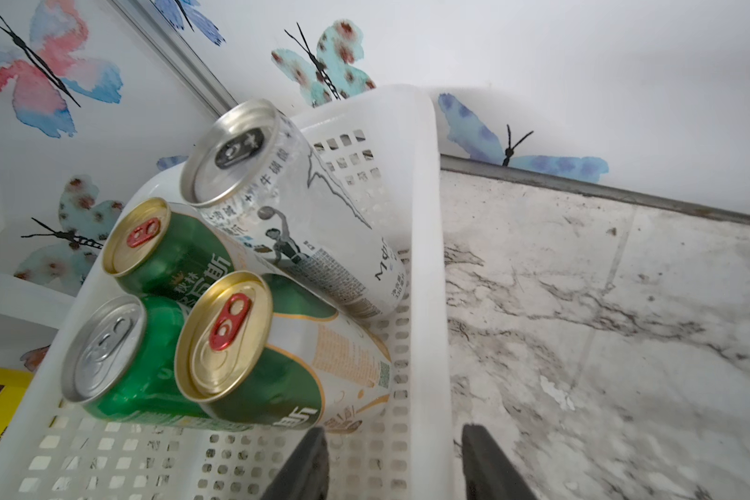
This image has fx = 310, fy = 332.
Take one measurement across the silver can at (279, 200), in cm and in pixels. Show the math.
Real size: about 14.7 cm
Edges: (208, 131), (392, 311)
Size in pixels = sqrt((392 - 208)^2 + (311 - 131)^2) = 257 px
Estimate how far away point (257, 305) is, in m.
0.14
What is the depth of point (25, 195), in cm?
38.5
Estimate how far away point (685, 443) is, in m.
0.15
